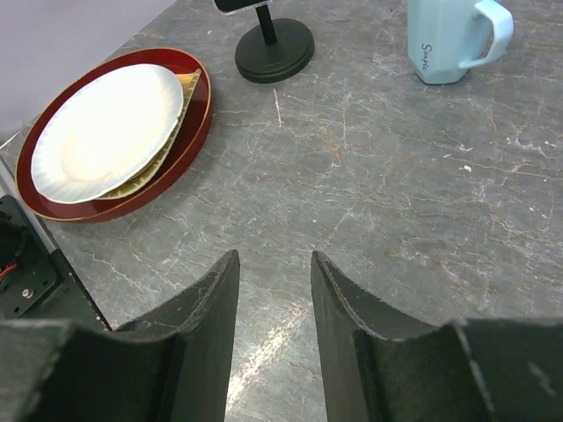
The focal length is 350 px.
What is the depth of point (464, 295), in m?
0.279
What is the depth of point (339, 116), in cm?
40.3
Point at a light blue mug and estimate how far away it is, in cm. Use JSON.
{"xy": [444, 40], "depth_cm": 32.4}
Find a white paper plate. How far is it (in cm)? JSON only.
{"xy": [110, 127], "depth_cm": 44.9}
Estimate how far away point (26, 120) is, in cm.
63.7
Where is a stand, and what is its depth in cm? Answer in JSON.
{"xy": [274, 52], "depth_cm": 46.3}
